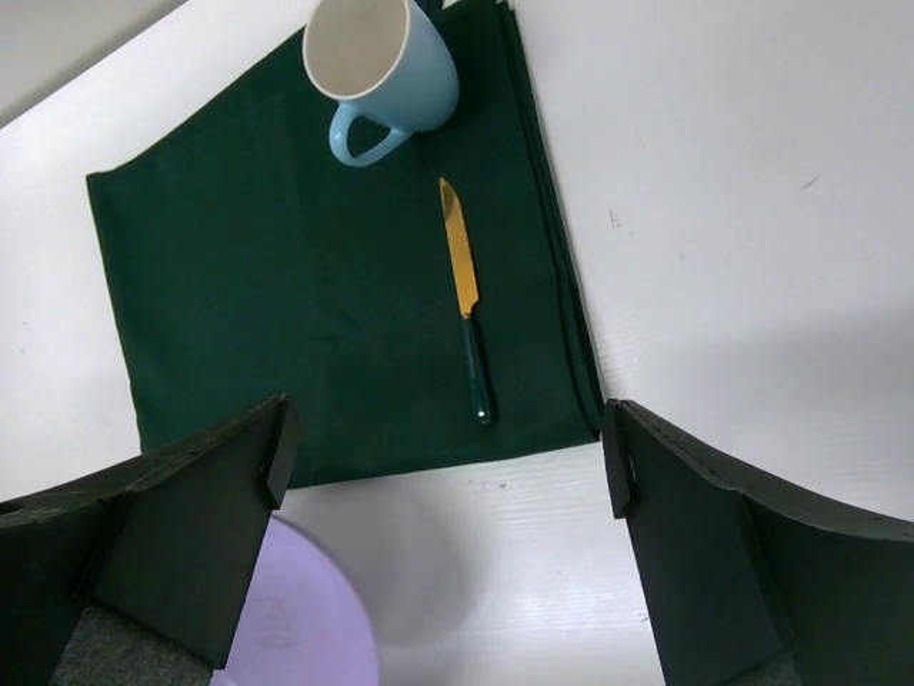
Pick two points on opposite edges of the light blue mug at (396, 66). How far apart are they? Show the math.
Real size ≈ 9.5 cm
Endpoints: (320, 90), (448, 50)
Size in the image = √((448 − 320)² + (90 − 50)²) = 134 px
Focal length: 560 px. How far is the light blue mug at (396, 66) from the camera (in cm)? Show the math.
Depth = focal length × real size ÷ size in the image = 560 × 9.5 ÷ 134 = 39.7 cm
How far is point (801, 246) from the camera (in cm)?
35.0
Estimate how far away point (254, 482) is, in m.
0.127
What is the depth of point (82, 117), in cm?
63.1
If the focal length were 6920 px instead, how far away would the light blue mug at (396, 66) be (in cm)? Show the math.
Depth = focal length × real size ÷ size in the image = 6920 × 9.5 ÷ 134 = 490.6 cm
